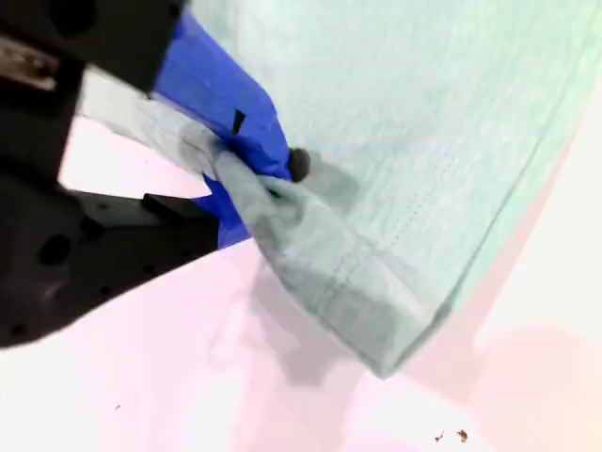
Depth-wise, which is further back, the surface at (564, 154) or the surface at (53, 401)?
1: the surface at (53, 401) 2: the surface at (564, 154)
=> 1
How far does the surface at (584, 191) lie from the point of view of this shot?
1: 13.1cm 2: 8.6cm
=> 2
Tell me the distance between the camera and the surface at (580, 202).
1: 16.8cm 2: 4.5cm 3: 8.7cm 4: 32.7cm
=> 3
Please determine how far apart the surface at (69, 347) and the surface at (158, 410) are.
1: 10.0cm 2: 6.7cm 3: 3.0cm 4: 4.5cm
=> 1
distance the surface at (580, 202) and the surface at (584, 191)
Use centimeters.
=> 0.3cm
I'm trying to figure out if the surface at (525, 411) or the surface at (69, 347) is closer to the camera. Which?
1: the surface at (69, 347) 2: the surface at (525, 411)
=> 2
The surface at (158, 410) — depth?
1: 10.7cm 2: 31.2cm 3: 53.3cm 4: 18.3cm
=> 4
